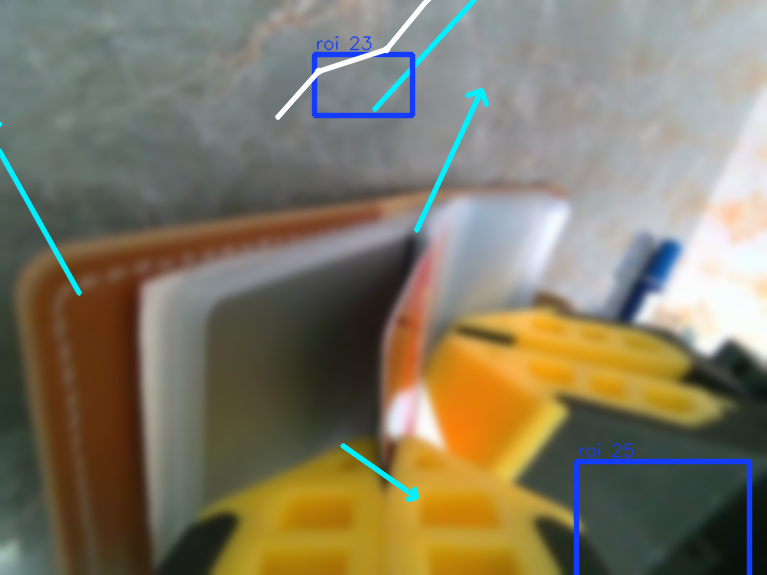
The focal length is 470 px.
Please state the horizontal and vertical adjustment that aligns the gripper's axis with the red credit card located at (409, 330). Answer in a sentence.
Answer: To aim the arm at the red credit card located at (409, 330), jog it 0.5 centimeters right and 2.1 centimeters up.
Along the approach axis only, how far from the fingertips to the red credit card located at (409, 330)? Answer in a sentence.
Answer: Depth-wise, along the approach, the red credit card located at (409, 330) lies in front of the fingers by 1.6 centimeters.
